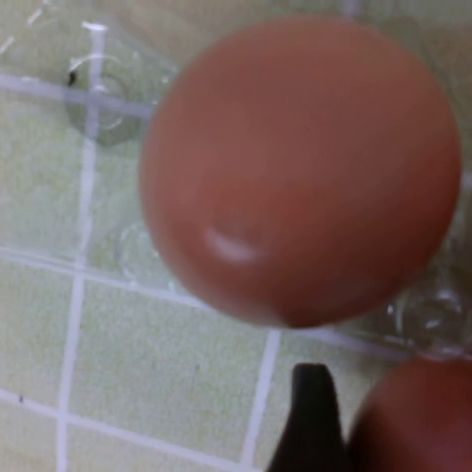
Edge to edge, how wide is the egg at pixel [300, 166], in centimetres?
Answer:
About 4.0 centimetres
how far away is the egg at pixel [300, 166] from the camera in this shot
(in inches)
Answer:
About 2.7 inches
